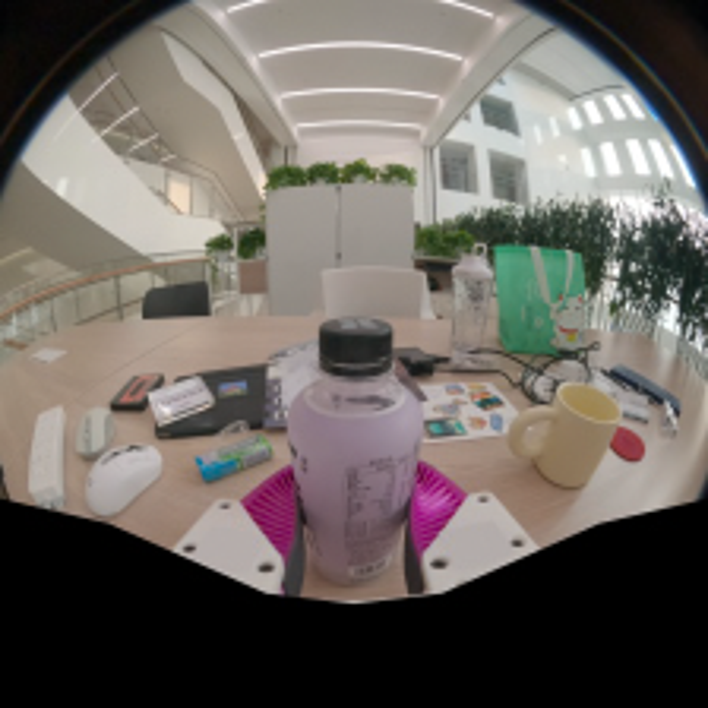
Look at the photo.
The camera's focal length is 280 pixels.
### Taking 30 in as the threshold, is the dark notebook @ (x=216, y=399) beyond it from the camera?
No

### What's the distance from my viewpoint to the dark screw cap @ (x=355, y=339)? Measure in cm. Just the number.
8.5

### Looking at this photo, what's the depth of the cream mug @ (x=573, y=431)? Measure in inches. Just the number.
7.4

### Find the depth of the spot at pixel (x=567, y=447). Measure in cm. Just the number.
19.3

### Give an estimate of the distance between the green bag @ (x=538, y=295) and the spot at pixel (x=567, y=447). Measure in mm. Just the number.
451

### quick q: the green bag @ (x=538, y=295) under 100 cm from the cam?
Yes

